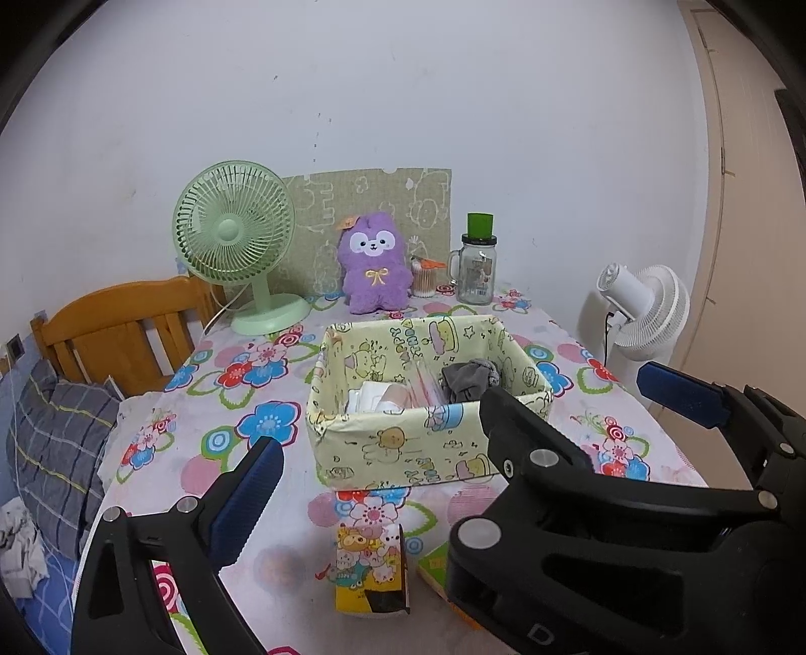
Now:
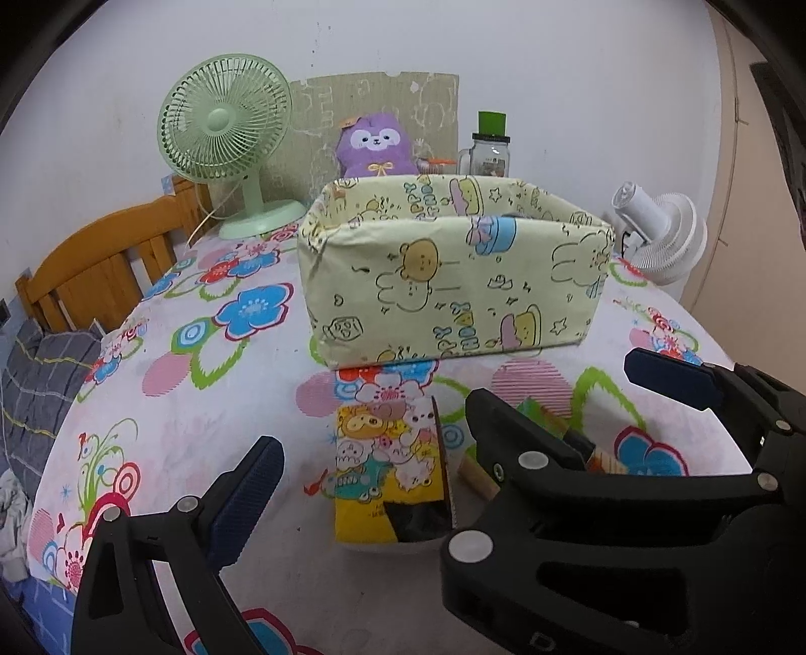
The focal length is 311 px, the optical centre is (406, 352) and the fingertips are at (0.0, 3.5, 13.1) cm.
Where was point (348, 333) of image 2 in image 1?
[344, 475]
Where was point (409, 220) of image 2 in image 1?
[383, 414]
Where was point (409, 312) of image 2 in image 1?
[386, 463]
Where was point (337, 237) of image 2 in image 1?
[333, 426]
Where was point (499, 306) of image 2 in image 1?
[453, 457]
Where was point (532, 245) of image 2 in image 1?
[476, 421]
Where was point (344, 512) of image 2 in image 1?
[341, 593]
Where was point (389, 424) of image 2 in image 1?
[370, 541]
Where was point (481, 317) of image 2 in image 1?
[440, 464]
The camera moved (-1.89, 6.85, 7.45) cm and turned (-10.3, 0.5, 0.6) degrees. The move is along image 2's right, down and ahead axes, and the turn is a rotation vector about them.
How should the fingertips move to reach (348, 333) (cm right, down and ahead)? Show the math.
Same point in image 1: (344, 475)
Lens distortion: too large to triangulate
Depth ≈ 17.8 cm
Right of the camera = (x - centre x) * depth / focal length = (348 - 406) * 17.8 / 311 = -3.3 cm
Down from the camera = (y - centre y) * depth / focal length = (333 - 352) * 17.8 / 311 = -1.1 cm
From the fingertips = (right, down, depth) - fingertips = (-3.3, -1.1, 17.8) - (0.0, 3.5, 13.1) = (-3.3, -4.6, 4.7) cm
Between the fingers? no
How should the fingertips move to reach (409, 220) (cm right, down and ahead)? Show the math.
Same point in image 1: (383, 414)
Lens distortion: small
Without the rotation = (383, 414) rotated by (10.3, -0.5, -0.6) degrees = (381, 358)
Disparity in y = 358 - 220 = 138 px
Pixels from centre = 358 - 352 = 6 px
Depth = (focal length * move down - pixels from centre * move ahead) / disparity = (311 * 6.85 - 6 * 7.45) / 138 = (2130.35 - 44.7) / 138 = 2085.65 / 138 = 15.1 cm
Right of the camera ≈ 0.2 cm
Down from the camera ≈ -6.8 cm
From the fingertips = (right, down, depth) - fingertips = (0.2, -6.8, 15.1) - (0.0, 3.5, 13.1) = (0.2, -10.3, 2.0) cm
Between the fingers? no
